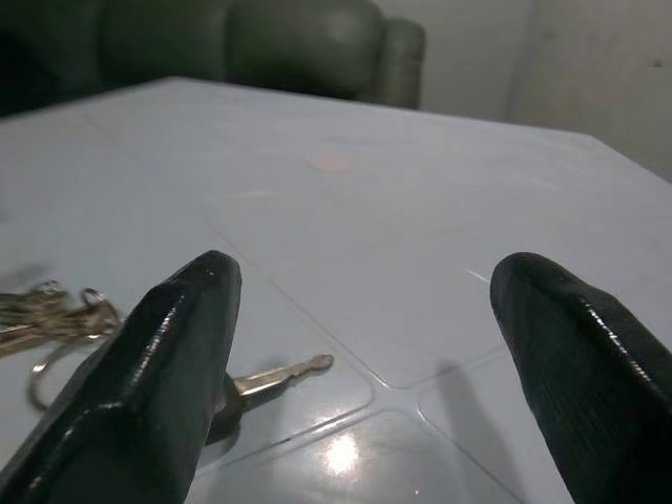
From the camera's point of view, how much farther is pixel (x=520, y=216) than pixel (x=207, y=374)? 11.4 inches.
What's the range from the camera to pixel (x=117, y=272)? 8.8 inches.
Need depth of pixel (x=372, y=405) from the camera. 6.6 inches.
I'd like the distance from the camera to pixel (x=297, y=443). 5.8 inches.
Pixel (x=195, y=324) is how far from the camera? 2.8 inches.
